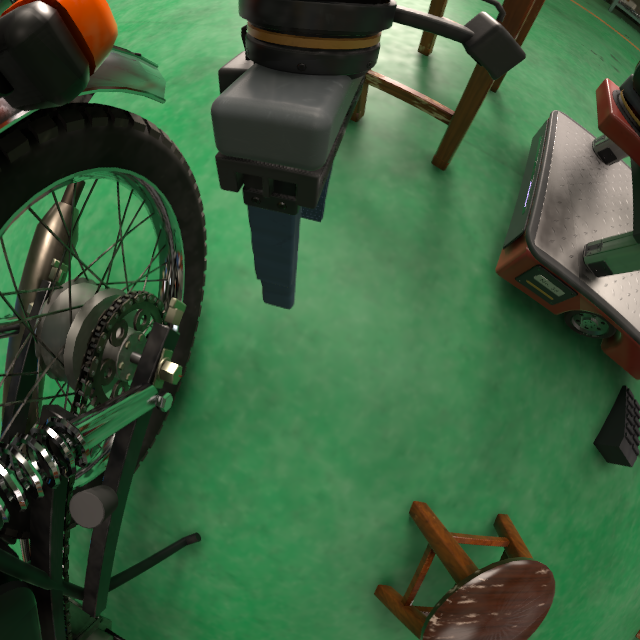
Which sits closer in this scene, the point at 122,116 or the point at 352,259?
the point at 122,116

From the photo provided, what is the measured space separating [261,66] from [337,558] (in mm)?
788

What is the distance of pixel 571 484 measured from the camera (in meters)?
0.608

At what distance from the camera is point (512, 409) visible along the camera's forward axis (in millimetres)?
651

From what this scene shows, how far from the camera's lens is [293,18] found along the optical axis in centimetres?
8.6

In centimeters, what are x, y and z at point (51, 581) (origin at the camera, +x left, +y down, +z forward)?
(30.0, 29.2, 19.8)

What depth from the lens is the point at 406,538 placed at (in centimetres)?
59.6

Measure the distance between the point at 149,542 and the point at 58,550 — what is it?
1.529ft

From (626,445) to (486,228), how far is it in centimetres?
67.3

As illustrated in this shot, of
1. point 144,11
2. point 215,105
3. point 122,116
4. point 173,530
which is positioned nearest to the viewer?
point 215,105

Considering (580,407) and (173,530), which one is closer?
(173,530)

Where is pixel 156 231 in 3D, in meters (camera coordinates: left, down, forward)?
(0.270, -0.146, 0.489)

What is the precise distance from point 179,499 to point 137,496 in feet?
0.366

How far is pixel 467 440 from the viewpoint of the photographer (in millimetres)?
639

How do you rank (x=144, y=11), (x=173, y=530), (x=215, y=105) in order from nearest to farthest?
1. (x=215, y=105)
2. (x=173, y=530)
3. (x=144, y=11)

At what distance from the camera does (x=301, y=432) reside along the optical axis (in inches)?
25.37

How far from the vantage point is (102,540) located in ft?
0.949

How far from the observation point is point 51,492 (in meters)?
0.221

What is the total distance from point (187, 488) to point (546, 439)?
2.748 feet

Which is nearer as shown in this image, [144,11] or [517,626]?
[517,626]

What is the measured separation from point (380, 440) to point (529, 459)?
380 millimetres

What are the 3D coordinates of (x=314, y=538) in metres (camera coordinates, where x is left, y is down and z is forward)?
(0.012, 0.463, 0.598)

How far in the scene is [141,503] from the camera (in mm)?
604
